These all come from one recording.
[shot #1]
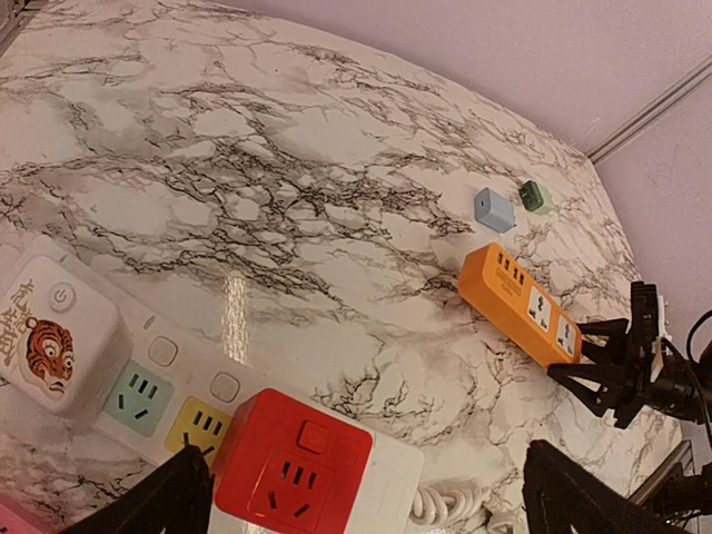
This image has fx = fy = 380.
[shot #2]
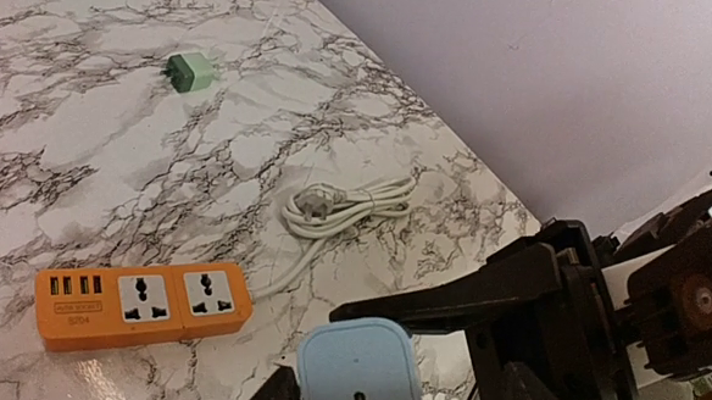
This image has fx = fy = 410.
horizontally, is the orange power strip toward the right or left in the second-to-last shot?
right
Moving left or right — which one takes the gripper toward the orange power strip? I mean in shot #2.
left
